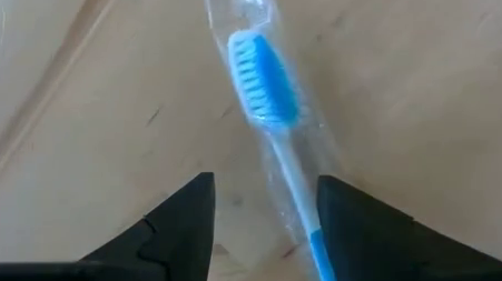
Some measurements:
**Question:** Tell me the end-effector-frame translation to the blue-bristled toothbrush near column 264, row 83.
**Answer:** left 0.1 cm, up 3.0 cm, forward 1.3 cm

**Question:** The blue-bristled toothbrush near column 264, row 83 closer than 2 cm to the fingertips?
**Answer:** no

